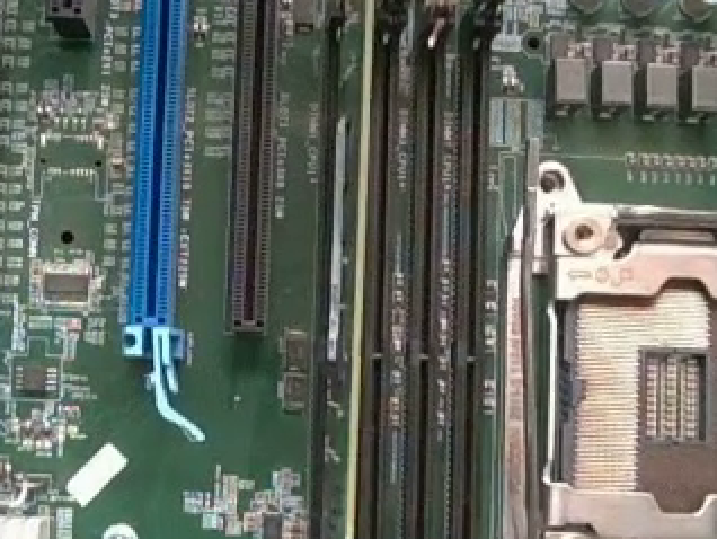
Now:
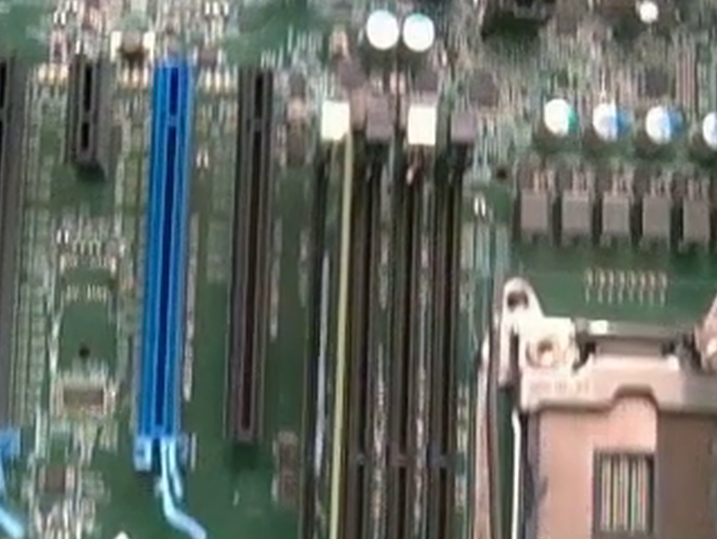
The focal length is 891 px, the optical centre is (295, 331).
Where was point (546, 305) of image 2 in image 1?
[584, 190]
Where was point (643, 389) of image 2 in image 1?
[694, 279]
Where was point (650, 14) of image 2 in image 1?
out of view
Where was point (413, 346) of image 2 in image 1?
[436, 230]
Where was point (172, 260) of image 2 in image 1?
[166, 130]
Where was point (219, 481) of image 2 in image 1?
[218, 381]
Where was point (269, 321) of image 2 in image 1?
[274, 202]
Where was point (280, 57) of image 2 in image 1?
out of view
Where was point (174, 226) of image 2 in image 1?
[168, 93]
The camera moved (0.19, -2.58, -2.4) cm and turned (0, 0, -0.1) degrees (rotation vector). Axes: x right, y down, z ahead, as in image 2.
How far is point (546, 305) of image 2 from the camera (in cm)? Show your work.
Match in image 1: (584, 190)
Lens distortion: small
With the camera's turn undone = (584, 190) rotated by (0, 0, 0.1) degrees = (584, 191)
Shift in y = 191 - 305 = -114 px
Pixels from centre = 191 - 331 = -140 px
Depth = (focal length * move down - pixels from centre * move ahead) / shift = (891 * (-2.58) - (-140) * (-2.4)) / (-114) = (-2298.78 - 336) / (-114) = -2634.78 / (-114) = 23.1 cm
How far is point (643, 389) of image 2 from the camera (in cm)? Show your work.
Match in image 1: (694, 279)
Lens distortion: small
With the camera's turn undone = (694, 279) rotated by (0, 0, 0.1) degrees = (694, 280)
Shift in y = 280 - 389 = -109 px
Pixels from centre = 280 - 331 = -51 px
Depth = (focal length * move down - pixels from centre * move ahead) / shift = (891 * (-2.58) - (-51) * (-2.4)) / (-109) = (-2298.78 - 122.4) / (-109) = -2421.18 / (-109) = 22.2 cm
